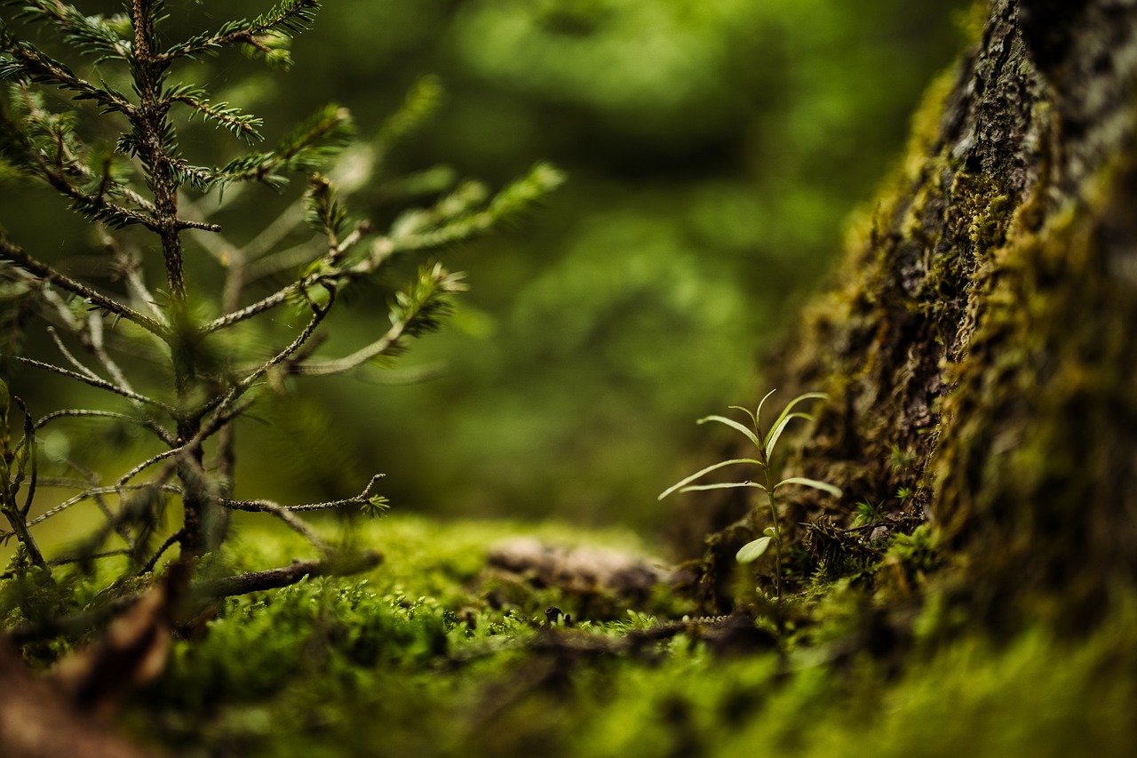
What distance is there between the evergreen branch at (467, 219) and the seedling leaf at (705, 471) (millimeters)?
About 174 millimeters.
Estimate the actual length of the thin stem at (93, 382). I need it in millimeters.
About 61 millimeters.
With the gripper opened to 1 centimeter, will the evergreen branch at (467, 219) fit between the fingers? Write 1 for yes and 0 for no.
0
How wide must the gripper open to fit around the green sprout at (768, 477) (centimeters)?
About 6.6 centimeters.
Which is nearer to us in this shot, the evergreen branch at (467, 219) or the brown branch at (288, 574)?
The brown branch.
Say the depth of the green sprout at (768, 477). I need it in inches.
About 11.4 inches.
